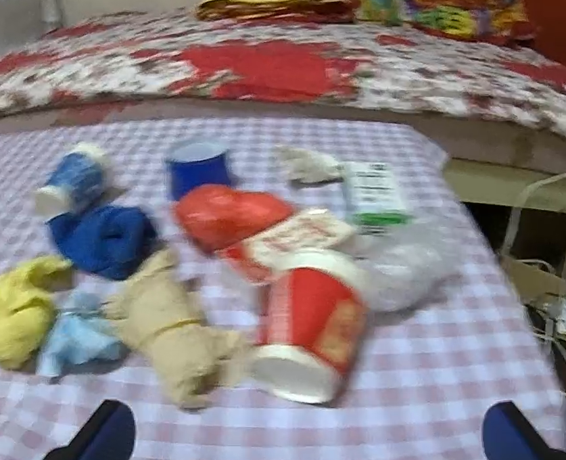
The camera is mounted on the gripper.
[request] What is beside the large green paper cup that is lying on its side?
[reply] The large paper cup is red and white, not green.
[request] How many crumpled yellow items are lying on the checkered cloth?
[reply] There is one crumpled yellow item on the checkered cloth.
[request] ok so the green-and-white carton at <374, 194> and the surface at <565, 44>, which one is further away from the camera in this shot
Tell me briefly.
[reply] The surface at <565, 44> sits farther back.
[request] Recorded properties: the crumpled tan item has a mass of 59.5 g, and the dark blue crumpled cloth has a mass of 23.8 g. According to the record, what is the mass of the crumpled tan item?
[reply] The recorded mass of the crumpled tan item is 59.5 g.
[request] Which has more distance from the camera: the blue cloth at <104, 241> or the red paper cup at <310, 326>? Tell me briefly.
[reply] That would be the blue cloth.
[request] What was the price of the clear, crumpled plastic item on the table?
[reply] The price of the clear plastic item cannot be determined from the photo.
